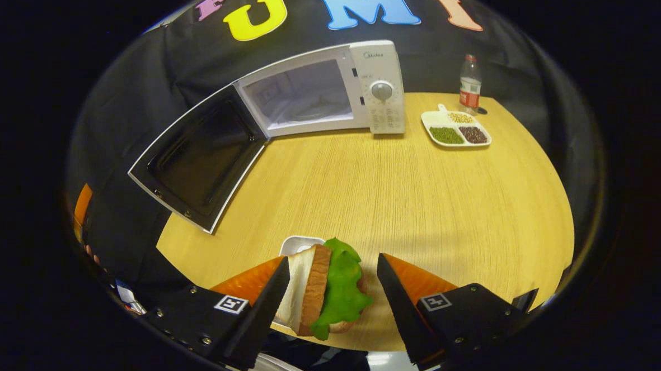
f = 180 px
Comparing the point at column 464, row 193 and the point at column 348, row 145, the more distant object is the point at column 348, row 145.
Comparing the point at column 322, row 115 and the point at column 345, row 184, the more distant object is the point at column 322, row 115.
The distance from the camera to the point at column 200, row 120 comes out to 0.287 m.
Along the camera's viewing axis, the point at column 223, row 258 is 0.282 m out.
The image puts the point at column 370, row 180 at a depth of 0.319 m.
